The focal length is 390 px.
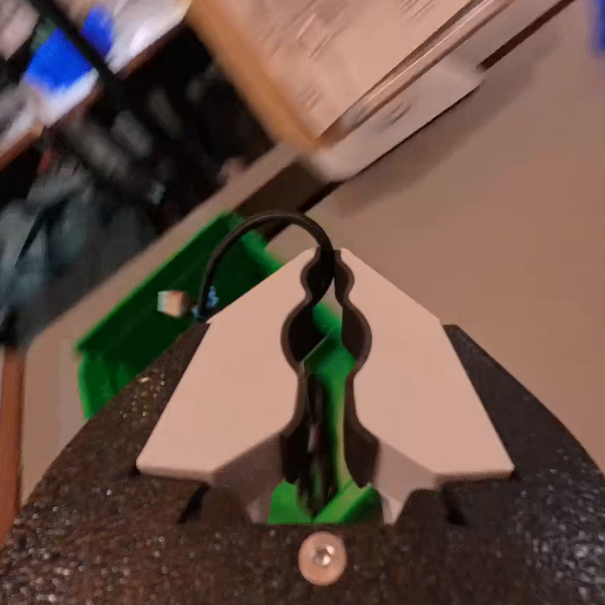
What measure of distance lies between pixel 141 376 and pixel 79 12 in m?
1.843

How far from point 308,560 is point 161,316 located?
1.370 ft

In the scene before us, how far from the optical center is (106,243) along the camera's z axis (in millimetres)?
2250

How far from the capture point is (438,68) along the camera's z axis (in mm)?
528

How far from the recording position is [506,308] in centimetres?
32.7

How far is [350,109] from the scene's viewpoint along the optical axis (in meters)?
0.385

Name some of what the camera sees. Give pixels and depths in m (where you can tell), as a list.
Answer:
- thin black cable (281, 216)
- green bin (124, 335): 0.428 m
- small pale connector (170, 303): 0.212 m

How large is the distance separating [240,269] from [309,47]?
240mm

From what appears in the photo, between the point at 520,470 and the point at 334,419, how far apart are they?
29.5 centimetres

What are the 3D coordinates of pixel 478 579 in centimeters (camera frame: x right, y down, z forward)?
(2.2, 3.4, 4.8)

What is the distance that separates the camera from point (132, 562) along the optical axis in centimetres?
5.2

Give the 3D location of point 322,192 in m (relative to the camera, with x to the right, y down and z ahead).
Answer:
(0.030, -0.152, 0.523)

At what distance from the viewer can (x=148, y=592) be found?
1.93 inches

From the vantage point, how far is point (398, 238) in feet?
1.372

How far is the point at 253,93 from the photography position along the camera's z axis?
1.236 feet
